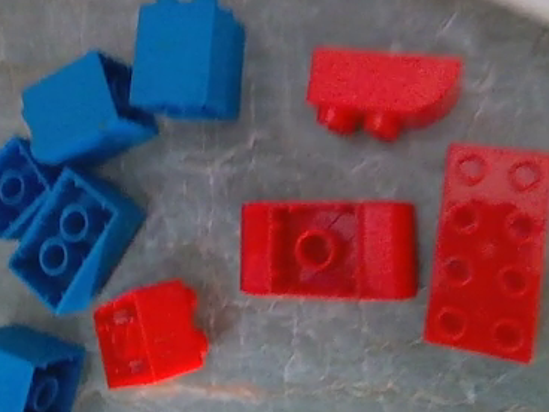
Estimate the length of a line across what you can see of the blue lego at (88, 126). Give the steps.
True size ~ 4.1 cm
Edge pixels: (61, 69), (105, 159)
Size in pixels = sqrt((105 - 61)**2 + (159 - 69)**2) = 100 px
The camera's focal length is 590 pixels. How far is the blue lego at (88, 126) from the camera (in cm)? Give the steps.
Depth = focal length * true size / size in pixels = 590 * 4.1 / 100 = 24.2 cm
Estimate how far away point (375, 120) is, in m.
0.190
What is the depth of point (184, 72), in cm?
21.1
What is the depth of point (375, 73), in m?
0.187
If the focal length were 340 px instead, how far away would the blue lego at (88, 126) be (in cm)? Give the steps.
Depth = focal length * true size / size in pixels = 340 * 4.1 / 100 = 13.9 cm
